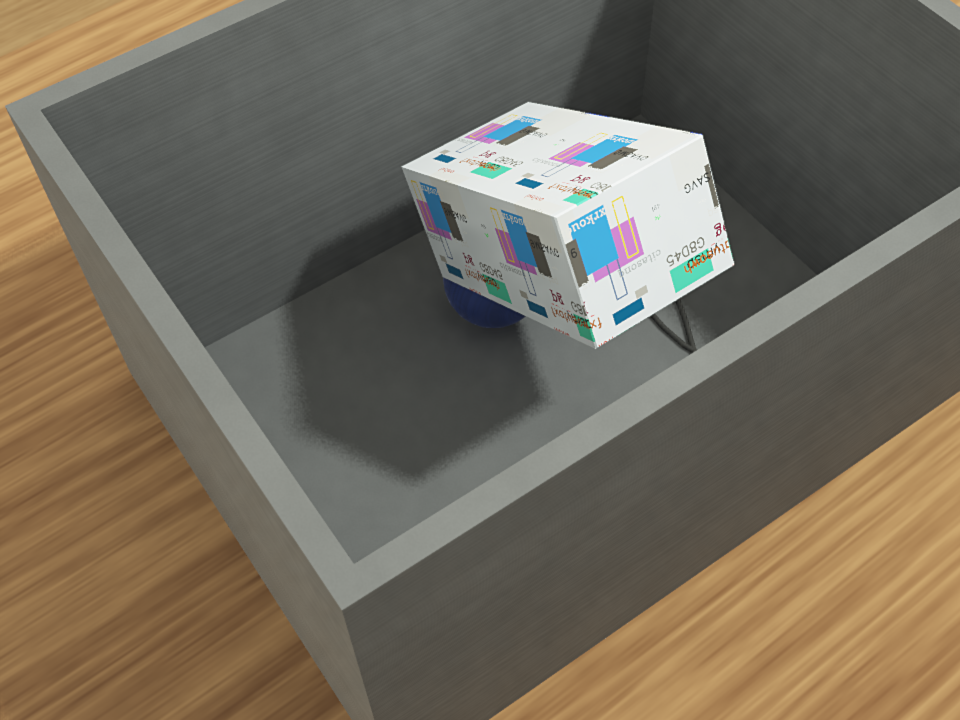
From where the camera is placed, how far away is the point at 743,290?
75.5 centimetres

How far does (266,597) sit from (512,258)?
22.8cm

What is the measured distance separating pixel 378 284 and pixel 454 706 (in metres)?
0.297

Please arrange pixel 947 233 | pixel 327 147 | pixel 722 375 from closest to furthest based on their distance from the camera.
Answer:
pixel 722 375 → pixel 947 233 → pixel 327 147

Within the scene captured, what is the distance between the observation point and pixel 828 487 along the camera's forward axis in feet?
2.229

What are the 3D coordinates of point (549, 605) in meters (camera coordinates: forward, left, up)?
(0.539, -0.031, -0.110)

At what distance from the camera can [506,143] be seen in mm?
637

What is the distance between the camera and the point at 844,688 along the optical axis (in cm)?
61.4

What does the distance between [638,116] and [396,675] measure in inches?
19.18

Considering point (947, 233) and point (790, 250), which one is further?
point (790, 250)

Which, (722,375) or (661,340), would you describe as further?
(661,340)

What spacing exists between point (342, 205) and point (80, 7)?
52.64 inches

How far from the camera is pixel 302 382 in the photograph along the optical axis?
723 mm

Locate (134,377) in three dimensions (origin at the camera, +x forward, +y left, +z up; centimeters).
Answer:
(72.3, 20.7, -1.0)

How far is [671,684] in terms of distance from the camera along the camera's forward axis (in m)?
0.617

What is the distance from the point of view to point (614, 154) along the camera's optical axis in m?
0.572

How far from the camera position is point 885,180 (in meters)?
0.663
